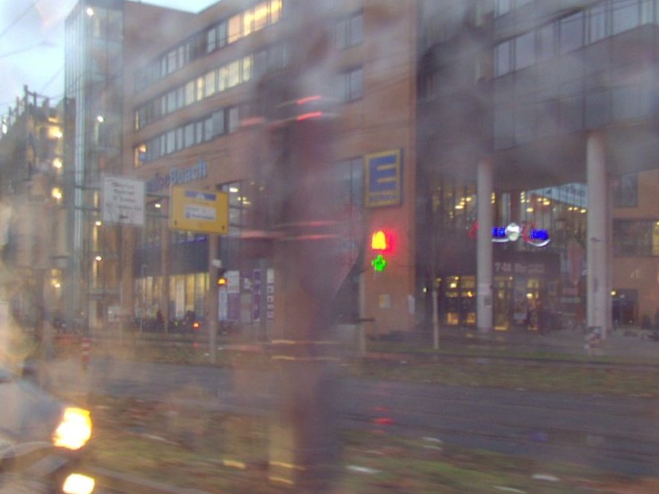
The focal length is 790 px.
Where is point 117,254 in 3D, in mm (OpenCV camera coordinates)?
(-8220, 293, 30264)

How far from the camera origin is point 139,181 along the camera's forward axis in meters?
36.2

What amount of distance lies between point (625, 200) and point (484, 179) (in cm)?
3468

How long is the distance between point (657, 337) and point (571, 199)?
77.4ft

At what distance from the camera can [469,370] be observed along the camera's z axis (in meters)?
21.3

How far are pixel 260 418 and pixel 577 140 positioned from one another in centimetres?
3237

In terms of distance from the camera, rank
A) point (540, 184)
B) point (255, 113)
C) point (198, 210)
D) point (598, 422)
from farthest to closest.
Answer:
1. point (540, 184)
2. point (198, 210)
3. point (598, 422)
4. point (255, 113)

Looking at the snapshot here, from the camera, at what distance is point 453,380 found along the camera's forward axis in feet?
62.8

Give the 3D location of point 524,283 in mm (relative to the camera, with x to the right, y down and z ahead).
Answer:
(11697, 2170, 48473)

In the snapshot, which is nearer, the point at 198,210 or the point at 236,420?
the point at 236,420

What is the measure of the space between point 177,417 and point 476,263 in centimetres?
3719

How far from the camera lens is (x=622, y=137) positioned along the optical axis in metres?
39.4

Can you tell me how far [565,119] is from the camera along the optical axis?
3891 cm

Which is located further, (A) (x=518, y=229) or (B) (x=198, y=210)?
(A) (x=518, y=229)

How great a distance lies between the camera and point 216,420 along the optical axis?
10988mm

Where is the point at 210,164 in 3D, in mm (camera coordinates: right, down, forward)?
(-8685, -5809, 57457)

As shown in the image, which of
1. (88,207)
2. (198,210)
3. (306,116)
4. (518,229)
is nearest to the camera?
(306,116)

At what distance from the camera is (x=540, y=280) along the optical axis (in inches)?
2030

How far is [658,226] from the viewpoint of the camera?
7090cm

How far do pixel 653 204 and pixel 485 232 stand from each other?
33.7 meters

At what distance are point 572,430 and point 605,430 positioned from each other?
1.42ft

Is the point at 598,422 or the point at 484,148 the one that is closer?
the point at 598,422

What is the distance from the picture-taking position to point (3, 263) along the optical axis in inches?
1494
